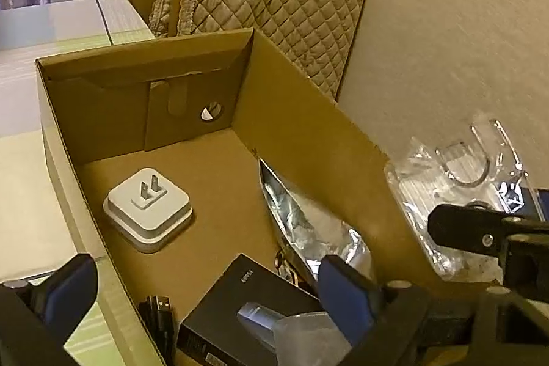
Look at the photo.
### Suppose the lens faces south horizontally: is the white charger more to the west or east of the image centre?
East

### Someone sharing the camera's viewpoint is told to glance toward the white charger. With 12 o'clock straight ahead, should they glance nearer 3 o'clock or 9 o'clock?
9 o'clock

